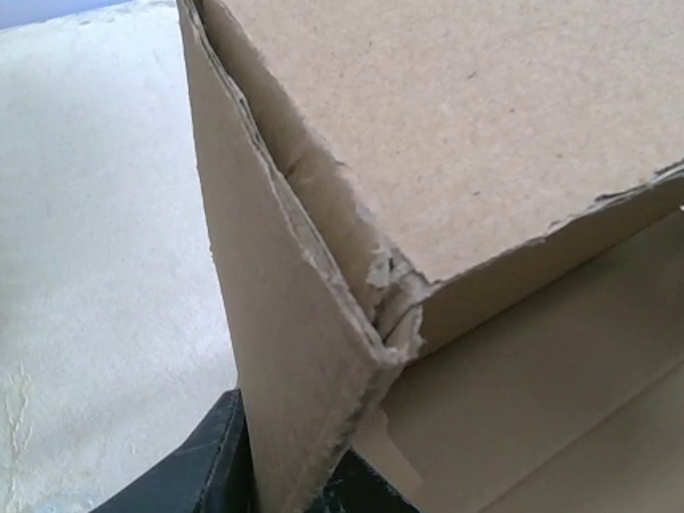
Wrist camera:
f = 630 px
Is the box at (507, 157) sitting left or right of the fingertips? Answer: Right.
